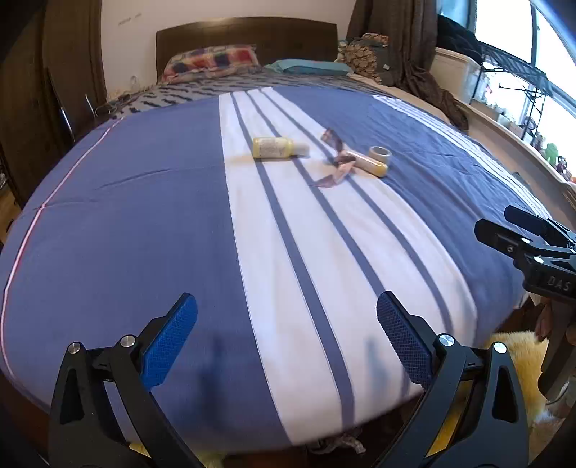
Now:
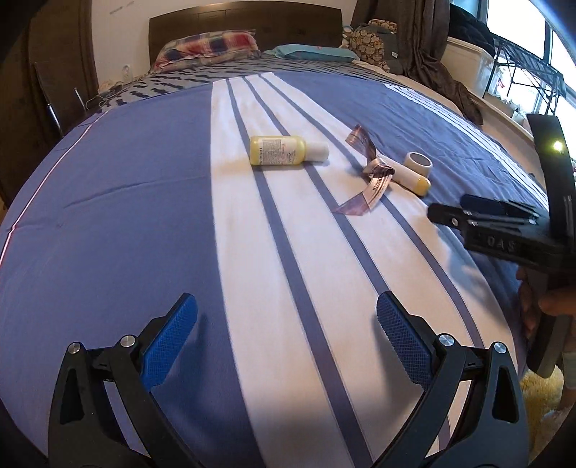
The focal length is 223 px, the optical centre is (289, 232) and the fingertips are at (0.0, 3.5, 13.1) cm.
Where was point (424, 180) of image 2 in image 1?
[381, 165]
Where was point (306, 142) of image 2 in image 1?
[293, 142]
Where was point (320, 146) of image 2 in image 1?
[303, 144]
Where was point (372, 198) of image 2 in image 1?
[338, 176]
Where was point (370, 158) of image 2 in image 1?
[338, 150]
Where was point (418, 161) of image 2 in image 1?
[379, 152]
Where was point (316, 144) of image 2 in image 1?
[300, 143]
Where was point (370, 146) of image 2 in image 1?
[338, 142]
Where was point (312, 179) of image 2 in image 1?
[297, 167]
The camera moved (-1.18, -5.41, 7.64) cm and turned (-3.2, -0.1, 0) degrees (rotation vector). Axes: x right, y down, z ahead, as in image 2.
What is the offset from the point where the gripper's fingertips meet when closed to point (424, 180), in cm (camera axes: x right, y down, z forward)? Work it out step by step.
Match in image 1: (381, 165)
Lens distortion: too large to triangulate
Depth ~ 19.6 cm
Right of the camera ~ 14.1 cm
Down from the camera ~ -5.4 cm
From the fingertips = (right, down, depth) - fingertips = (14.1, -5.4, 19.6) - (0.0, 3.5, 13.1) = (14.1, -8.9, 6.5) cm
Is that point where the fingertips would close? no
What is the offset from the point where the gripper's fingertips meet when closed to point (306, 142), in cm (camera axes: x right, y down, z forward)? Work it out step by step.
Match in image 1: (293, 142)
Lens distortion: too large to triangulate
Depth ~ 21.5 cm
Right of the camera ~ 1.8 cm
Down from the camera ~ -9.2 cm
From the fingertips = (right, down, depth) - fingertips = (1.8, -9.2, 21.5) - (0.0, 3.5, 13.1) = (1.8, -12.7, 8.4) cm
Is that point where the fingertips would close? no
